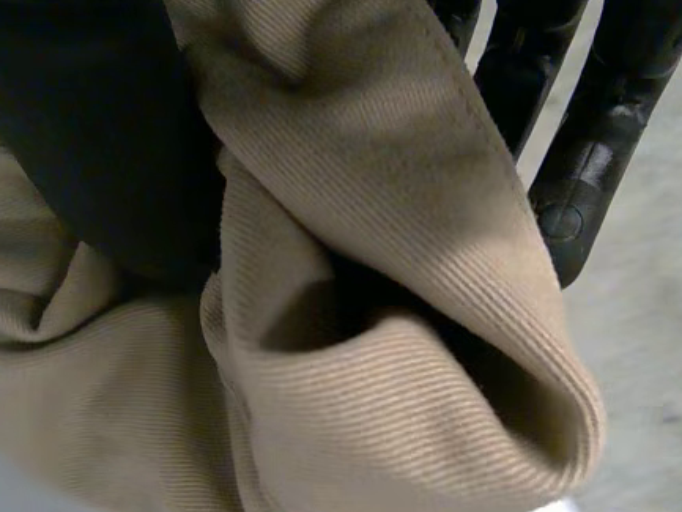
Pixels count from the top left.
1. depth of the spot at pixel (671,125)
0.496 metres
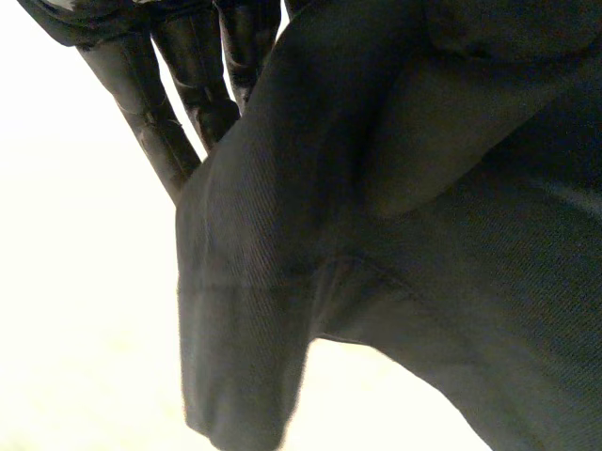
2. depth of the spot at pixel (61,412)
0.565 metres
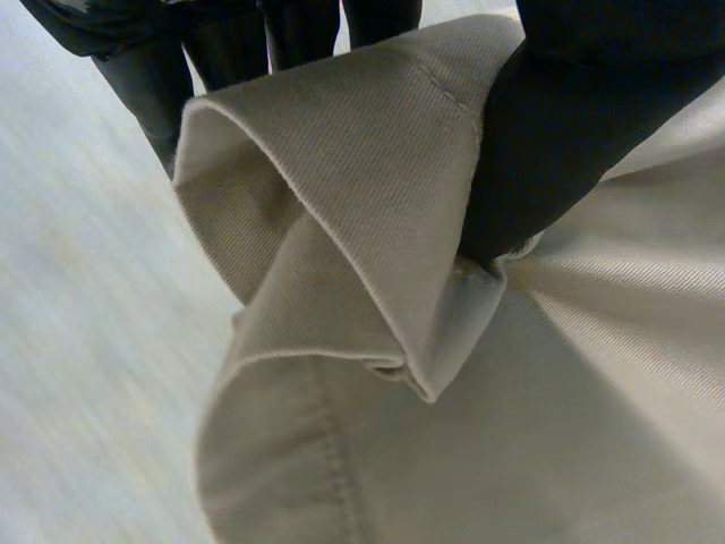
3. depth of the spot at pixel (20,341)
0.463 metres
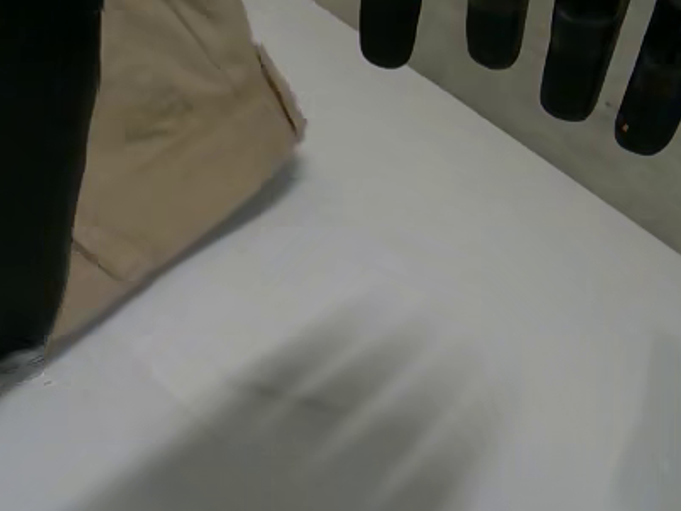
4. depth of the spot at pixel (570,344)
0.379 metres
